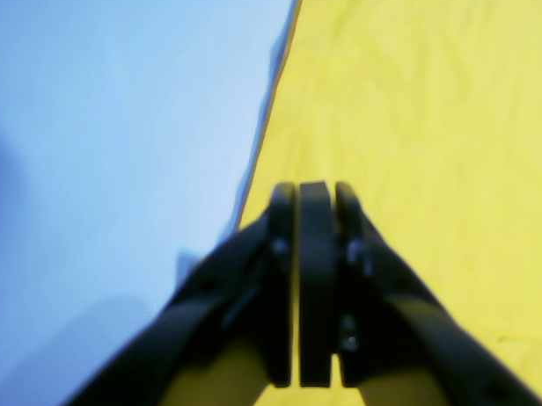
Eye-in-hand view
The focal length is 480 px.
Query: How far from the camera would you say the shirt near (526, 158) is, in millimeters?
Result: 265 mm
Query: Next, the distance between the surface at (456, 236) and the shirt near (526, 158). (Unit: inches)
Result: 2.6 in
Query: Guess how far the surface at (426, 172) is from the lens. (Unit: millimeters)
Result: 252 mm
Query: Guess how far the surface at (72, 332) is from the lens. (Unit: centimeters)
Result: 20.8 cm
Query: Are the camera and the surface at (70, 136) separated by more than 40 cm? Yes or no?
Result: No
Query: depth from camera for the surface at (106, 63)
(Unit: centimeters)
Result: 23.7 cm
